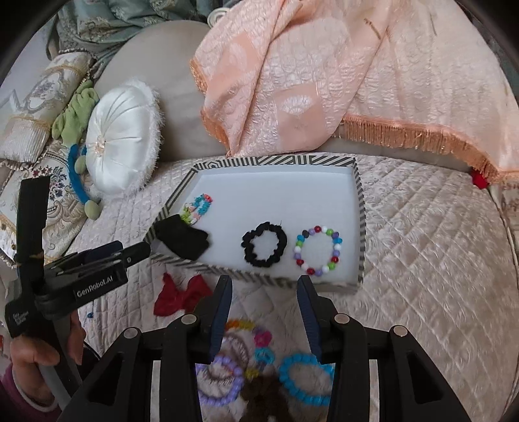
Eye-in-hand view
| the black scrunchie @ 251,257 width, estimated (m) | 0.063 |
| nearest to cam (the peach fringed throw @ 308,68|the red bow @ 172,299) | red bow |
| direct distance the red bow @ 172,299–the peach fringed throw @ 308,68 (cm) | 44.9 |
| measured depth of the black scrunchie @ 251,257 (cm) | 26.4 |
